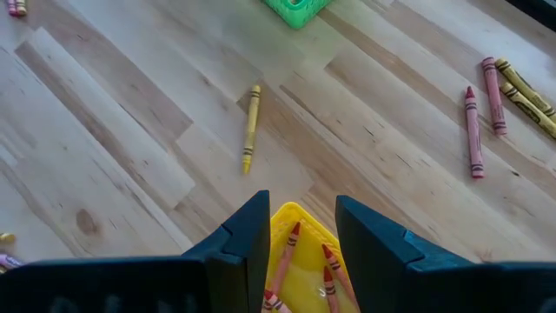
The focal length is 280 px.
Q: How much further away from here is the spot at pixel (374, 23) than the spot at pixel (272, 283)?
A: 4.3 cm
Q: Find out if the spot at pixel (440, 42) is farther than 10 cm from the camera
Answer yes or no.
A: yes
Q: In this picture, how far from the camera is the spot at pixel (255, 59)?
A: 30.9 cm
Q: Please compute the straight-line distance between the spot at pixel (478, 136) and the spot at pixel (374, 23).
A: 15.7 cm
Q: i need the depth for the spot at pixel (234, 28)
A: 31.8 cm
